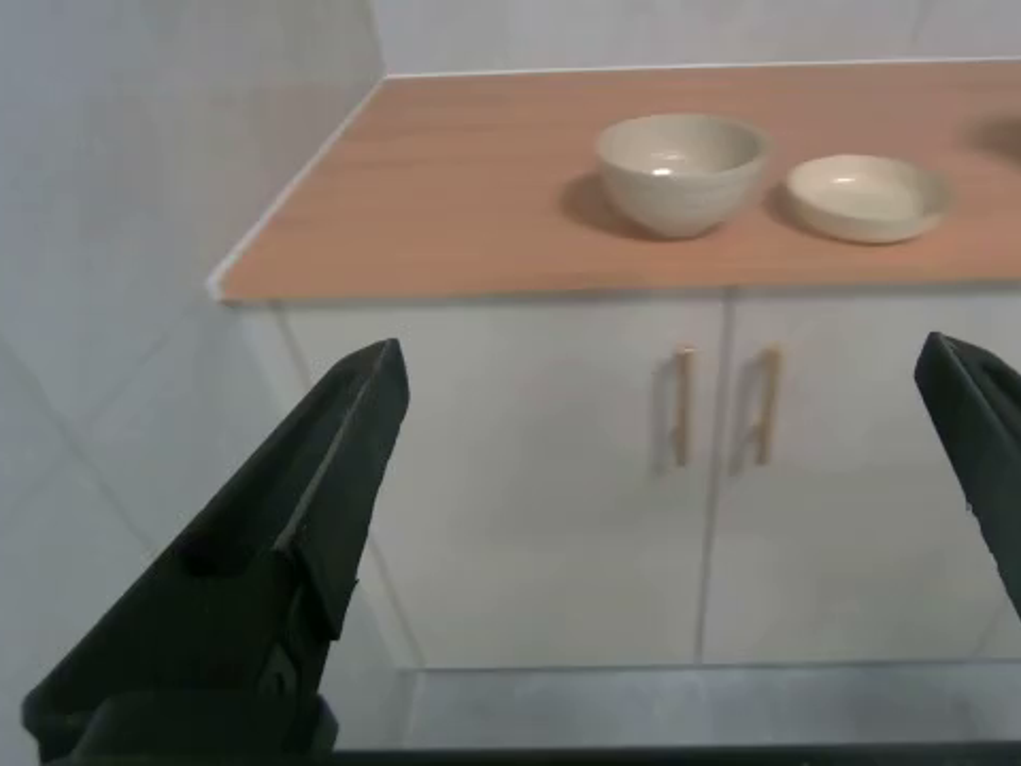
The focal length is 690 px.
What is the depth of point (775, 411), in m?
0.664
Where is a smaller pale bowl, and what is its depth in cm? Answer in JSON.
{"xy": [662, 158], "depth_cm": 64.5}
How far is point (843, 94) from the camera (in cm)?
87.9
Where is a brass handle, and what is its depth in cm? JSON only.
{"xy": [766, 428], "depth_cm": 66.8}
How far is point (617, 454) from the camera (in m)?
0.721
